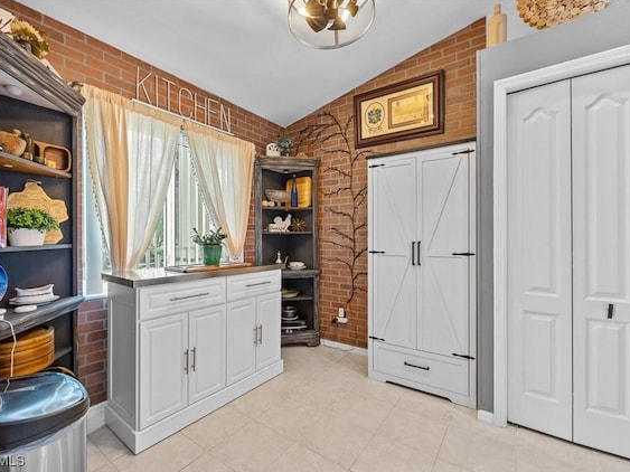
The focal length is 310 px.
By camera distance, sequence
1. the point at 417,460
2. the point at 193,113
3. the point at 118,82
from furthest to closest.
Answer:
1. the point at 193,113
2. the point at 118,82
3. the point at 417,460

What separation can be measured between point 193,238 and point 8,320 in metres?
1.42

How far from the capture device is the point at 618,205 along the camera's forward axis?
5.97 ft

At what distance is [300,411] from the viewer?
7.40ft

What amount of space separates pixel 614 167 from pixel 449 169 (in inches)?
35.9

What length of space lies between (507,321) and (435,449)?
94 centimetres

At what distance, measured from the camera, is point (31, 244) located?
1561 millimetres

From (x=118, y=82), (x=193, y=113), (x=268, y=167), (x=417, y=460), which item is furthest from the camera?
(x=268, y=167)

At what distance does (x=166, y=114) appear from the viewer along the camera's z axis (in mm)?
2520

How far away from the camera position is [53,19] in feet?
6.15

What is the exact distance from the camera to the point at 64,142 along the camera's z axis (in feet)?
6.17

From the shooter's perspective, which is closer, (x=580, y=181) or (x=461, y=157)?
(x=580, y=181)

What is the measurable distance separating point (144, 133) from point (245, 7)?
1173 millimetres

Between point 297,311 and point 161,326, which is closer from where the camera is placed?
point 161,326

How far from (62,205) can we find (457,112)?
318 centimetres

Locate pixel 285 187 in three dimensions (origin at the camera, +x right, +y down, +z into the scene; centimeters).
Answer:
(-38, -62, 387)

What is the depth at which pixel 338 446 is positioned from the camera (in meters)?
1.87

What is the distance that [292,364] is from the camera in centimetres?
309

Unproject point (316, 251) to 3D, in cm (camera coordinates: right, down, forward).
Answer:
(1, 18, 363)

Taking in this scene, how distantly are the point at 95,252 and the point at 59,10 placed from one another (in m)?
1.54

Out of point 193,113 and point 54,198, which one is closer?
point 54,198

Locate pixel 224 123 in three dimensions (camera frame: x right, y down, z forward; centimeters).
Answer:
(-93, -115, 311)

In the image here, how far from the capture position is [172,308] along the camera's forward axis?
1992mm
